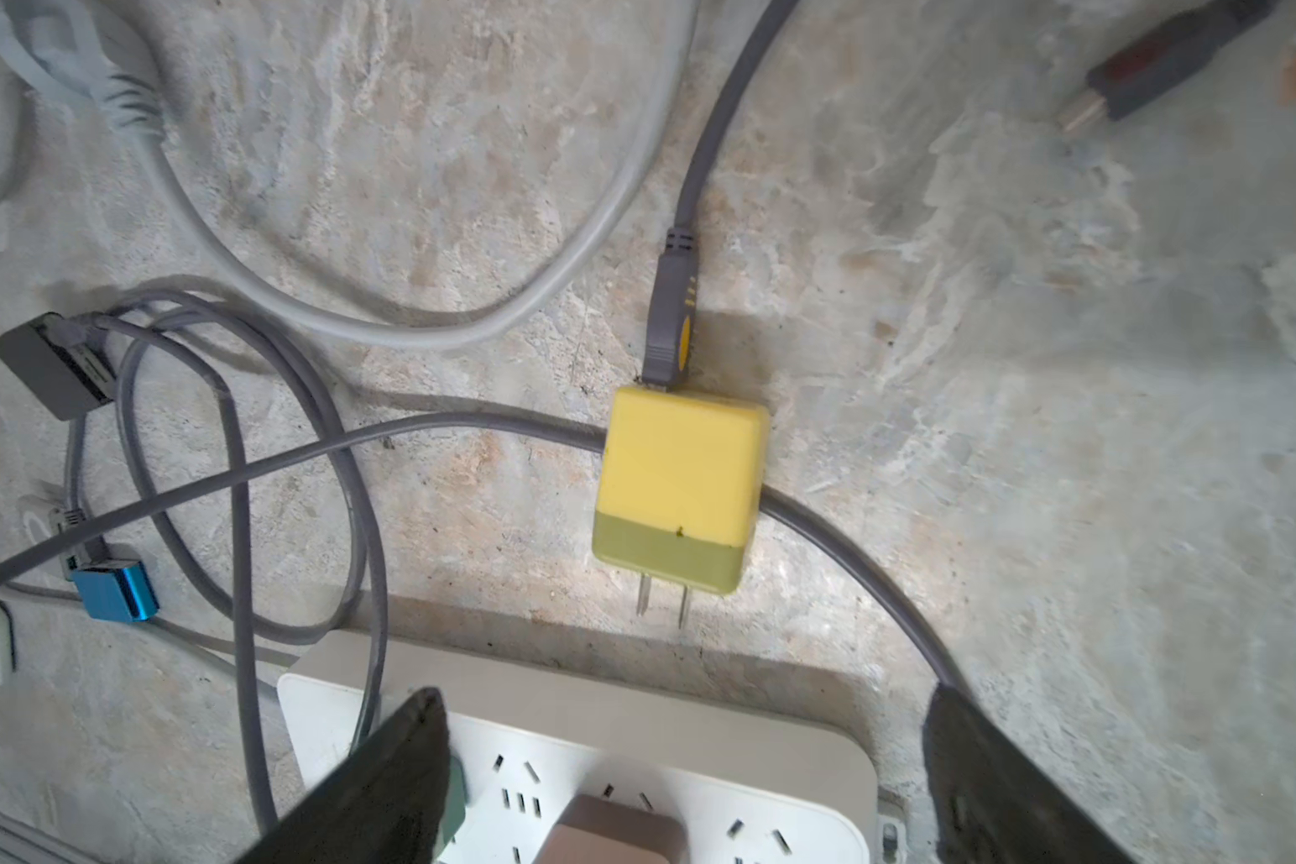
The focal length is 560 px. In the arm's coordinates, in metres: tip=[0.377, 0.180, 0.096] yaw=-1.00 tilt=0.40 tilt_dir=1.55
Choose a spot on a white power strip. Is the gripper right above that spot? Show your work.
White power strip: at (766, 785)
Going straight down, the gripper lands at: (750, 555)
Error right in the picture ≈ 0.006 m
Error up in the picture ≈ -0.074 m
Picture right, in the arm's axes = (cos(yaw), sin(yaw)) = (cos(-1.00), sin(-1.00)) = (0.540, -0.841)
Picture up, in the arm's axes = (-sin(yaw), cos(yaw)) = (0.841, 0.540)
Move = error right · picture right + error up · picture up = 0.006 · (0.540, -0.841) + (-0.074) · (0.841, 0.540) = (-0.059, -0.045) m
Goal = tip + move = (0.377, 0.180) + (-0.059, -0.045) = (0.318, 0.135) m
Length of the move = √((-0.059)² + (-0.045)²) = 0.074 m
Lined up (within 0.02 m)? 0.074 ≥ 0.02, so no
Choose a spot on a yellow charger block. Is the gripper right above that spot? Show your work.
Yellow charger block: at (682, 459)
Going straight down, the gripper lands at: (750, 555)
Error right in the picture ≈ -0.018 m
Error up in the picture ≈ 0.021 m
Picture right, in the arm's axes = (cos(yaw), sin(yaw)) = (cos(-1.00), sin(-1.00)) = (0.540, -0.841)
Picture up, in the arm's axes = (-sin(yaw), cos(yaw)) = (0.841, 0.540)
Move = error right · picture right + error up · picture up = -0.018 · (0.540, -0.841) + 0.021 · (0.841, 0.540) = (0.008, 0.026) m
Goal = tip + move = (0.377, 0.180) + (0.008, 0.026) = (0.385, 0.206) m
Length of the move = √(0.008² + 0.026²) = 0.027 m
Lined up (within 0.02 m)? 0.027 ≥ 0.02, so no
